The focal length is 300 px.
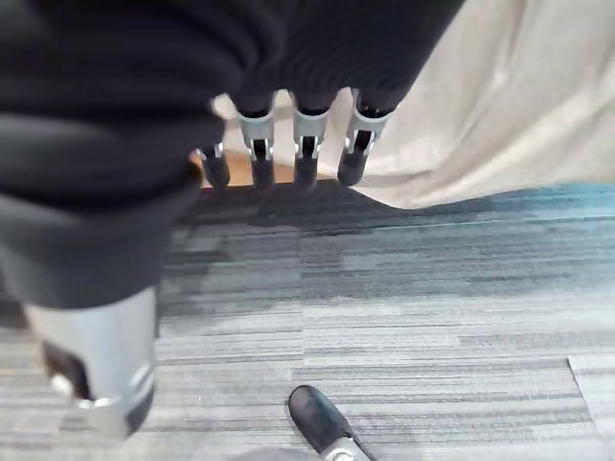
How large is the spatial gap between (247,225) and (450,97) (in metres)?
0.511

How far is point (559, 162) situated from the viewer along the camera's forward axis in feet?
1.156

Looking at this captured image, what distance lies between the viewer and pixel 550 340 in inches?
22.29

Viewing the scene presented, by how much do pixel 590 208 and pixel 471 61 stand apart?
2.290 feet

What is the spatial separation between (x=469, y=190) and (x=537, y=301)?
0.398m

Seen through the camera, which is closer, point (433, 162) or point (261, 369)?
point (433, 162)

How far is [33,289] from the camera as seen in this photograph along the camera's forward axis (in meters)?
0.072

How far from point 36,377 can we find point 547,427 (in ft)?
2.961

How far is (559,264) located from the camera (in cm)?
64.5

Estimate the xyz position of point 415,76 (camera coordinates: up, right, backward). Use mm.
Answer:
(47, 32, -83)

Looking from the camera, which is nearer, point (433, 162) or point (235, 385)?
point (433, 162)

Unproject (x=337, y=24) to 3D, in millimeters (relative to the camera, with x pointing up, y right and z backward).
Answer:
(47, 8, -63)

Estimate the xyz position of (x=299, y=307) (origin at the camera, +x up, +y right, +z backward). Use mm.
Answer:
(-123, -3, -612)

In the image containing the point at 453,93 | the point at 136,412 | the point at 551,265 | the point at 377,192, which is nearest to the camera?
the point at 136,412

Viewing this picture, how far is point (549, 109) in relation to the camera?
300 mm

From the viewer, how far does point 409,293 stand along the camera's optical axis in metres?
0.621

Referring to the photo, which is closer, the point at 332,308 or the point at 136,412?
the point at 136,412

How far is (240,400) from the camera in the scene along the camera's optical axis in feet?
1.730

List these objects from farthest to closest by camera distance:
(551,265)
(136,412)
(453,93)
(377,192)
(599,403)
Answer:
(551,265) > (599,403) > (377,192) > (453,93) > (136,412)

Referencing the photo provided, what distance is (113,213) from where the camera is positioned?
0.064m

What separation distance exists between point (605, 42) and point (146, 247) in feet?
1.322

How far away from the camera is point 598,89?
0.938ft

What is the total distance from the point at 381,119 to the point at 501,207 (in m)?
0.751
